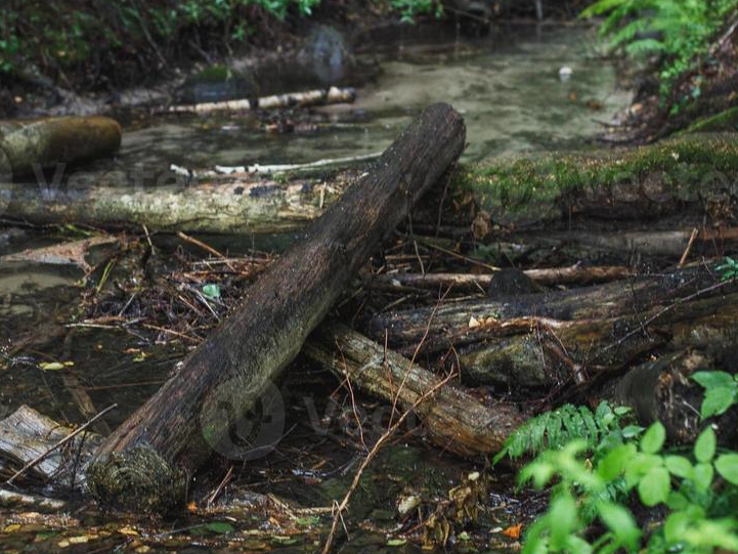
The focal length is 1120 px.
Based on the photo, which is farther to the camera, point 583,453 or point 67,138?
point 67,138

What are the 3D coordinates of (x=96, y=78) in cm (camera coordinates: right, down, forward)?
(-289, -211, 1170)

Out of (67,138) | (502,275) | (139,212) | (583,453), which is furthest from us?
(67,138)

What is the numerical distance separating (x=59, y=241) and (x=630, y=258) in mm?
3849

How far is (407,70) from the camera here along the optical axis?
13649mm

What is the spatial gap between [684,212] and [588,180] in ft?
1.87

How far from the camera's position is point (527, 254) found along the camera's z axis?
22.0 feet

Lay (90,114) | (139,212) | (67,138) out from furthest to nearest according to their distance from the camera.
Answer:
(90,114)
(67,138)
(139,212)

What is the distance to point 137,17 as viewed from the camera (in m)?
12.3

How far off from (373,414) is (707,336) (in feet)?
5.18

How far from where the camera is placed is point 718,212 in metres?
6.48

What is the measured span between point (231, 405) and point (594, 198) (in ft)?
9.08

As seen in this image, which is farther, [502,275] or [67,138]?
[67,138]

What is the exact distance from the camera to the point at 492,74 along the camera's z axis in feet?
43.1

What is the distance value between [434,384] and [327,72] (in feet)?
27.2

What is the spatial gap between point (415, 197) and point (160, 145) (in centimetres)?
432

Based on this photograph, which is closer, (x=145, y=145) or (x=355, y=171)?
(x=355, y=171)

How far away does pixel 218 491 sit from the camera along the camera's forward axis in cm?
469

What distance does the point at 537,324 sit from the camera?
17.7ft

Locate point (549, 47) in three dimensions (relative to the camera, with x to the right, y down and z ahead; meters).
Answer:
(2.40, -3.06, 14.95)

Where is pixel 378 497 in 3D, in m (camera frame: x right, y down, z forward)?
(0.04, 0.92, 4.76)

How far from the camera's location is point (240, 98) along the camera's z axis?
39.3 feet

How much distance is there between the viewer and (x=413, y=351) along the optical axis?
565 centimetres
